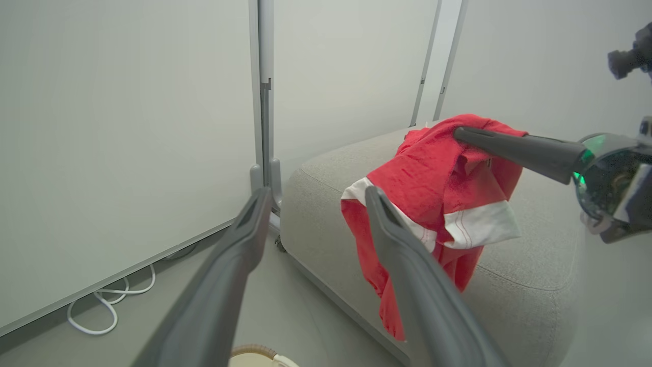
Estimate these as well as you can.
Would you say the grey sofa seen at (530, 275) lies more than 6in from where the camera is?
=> Yes
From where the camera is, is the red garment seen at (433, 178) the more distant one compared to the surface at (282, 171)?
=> No
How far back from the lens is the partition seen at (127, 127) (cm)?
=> 50.9cm
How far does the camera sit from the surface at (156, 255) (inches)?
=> 25.6in
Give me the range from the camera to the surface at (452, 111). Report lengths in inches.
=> 53.5in
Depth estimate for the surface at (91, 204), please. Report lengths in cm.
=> 50.3cm
